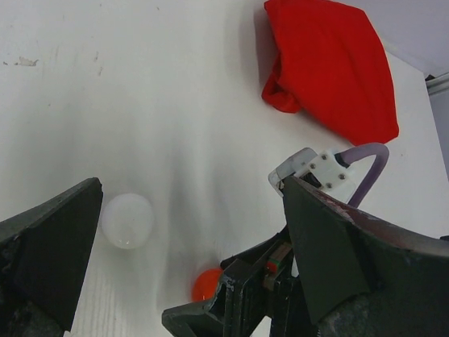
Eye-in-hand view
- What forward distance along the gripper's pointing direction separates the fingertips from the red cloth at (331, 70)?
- Around 26.8 centimeters forward.
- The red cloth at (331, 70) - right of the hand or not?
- yes
